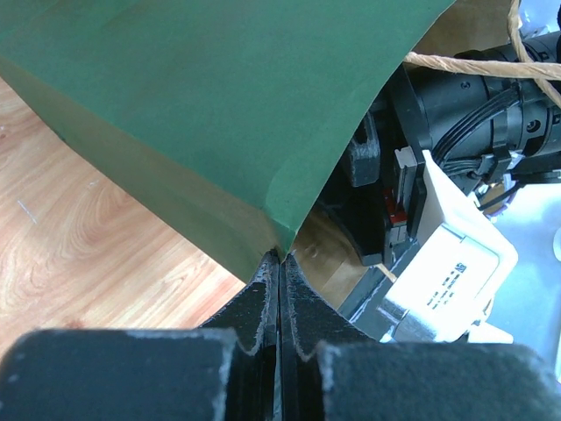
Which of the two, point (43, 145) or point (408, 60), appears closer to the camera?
point (408, 60)

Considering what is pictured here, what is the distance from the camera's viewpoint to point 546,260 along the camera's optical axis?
2.095 feet

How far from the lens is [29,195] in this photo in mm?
310

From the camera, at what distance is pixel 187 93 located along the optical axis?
0.499 feet

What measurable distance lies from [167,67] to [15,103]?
0.224 meters

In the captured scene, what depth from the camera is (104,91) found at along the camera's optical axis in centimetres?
16.6

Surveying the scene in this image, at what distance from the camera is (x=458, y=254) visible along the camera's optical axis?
0.137 metres

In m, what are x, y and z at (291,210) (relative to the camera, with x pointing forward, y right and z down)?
(0.121, 0.004, 0.000)

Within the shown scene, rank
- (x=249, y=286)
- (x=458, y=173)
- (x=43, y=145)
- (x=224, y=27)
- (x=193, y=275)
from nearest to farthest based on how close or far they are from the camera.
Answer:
1. (x=249, y=286)
2. (x=224, y=27)
3. (x=458, y=173)
4. (x=43, y=145)
5. (x=193, y=275)

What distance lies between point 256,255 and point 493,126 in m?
0.121

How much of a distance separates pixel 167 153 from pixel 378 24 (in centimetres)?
9.4

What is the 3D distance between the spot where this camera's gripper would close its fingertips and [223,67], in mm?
80

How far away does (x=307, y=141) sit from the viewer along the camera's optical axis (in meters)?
0.132

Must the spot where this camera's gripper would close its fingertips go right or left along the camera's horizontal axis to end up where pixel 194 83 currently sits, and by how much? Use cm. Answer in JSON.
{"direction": "left", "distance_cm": 3.4}

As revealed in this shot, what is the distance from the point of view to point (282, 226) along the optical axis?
0.120 metres

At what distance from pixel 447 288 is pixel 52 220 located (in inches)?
12.27

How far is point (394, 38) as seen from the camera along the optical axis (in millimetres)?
140

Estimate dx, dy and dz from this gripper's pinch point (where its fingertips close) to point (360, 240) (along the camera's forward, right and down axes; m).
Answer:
(0.061, 0.045, -0.002)

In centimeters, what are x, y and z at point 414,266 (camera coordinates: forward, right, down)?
(13.8, 4.9, 2.0)

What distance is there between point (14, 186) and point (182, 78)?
23.3cm

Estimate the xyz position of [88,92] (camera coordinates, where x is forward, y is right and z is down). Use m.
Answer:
(0.169, -0.086, -0.052)

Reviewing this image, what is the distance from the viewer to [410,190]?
0.165 meters

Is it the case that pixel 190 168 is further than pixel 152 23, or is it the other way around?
pixel 152 23

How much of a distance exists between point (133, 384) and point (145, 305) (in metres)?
0.346

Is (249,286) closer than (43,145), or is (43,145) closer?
(249,286)

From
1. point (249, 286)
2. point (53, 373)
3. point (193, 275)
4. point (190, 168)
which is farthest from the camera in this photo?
point (193, 275)

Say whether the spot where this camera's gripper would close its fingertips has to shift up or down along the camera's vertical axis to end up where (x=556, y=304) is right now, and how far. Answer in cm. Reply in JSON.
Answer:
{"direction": "down", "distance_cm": 14.6}
